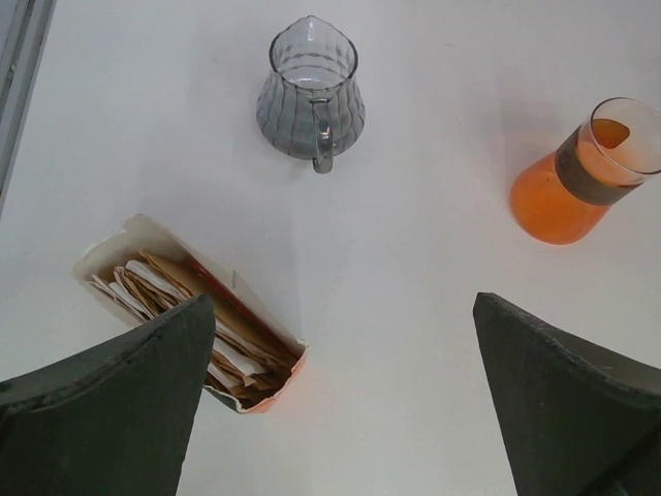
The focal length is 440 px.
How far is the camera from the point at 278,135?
0.425 meters

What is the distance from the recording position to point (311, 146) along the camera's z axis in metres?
0.419

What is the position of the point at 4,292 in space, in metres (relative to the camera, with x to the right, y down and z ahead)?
(-0.280, 0.039, 0.391)

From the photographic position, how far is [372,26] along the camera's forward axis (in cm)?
52.8

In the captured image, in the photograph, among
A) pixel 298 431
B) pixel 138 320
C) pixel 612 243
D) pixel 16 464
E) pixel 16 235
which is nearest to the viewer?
pixel 16 464

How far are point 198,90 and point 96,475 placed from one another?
458mm

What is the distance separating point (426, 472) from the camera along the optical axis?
1.177 feet

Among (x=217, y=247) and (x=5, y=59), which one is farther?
(x=5, y=59)

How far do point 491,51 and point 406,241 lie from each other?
0.917ft

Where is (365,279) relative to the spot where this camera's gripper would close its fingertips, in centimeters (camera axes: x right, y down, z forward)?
(2.8, 1.1, 26.5)

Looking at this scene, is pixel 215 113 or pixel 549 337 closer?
pixel 549 337

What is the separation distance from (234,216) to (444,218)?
0.206 meters

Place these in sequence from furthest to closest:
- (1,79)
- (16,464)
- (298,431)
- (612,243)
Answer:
(1,79), (612,243), (298,431), (16,464)

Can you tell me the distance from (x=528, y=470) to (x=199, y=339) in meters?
0.096

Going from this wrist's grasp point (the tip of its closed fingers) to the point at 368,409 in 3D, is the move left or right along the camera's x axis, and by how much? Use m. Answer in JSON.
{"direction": "right", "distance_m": 0.027}

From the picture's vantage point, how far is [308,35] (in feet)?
1.333

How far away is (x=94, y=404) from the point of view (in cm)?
8.1

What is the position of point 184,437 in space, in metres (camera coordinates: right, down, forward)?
(-0.040, 0.053, 0.124)

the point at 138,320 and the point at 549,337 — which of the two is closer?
the point at 549,337

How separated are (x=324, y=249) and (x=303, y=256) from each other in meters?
0.022

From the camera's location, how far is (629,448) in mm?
66

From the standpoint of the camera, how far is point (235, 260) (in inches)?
16.25

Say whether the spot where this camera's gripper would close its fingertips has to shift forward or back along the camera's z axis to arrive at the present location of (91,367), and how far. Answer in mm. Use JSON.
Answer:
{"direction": "back", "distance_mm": 61}

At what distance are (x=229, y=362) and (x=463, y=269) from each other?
256mm

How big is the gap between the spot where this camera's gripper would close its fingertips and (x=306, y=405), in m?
0.251

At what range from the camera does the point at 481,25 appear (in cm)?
54.3

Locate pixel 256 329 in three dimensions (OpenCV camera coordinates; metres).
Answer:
(-0.046, 0.051, 0.283)
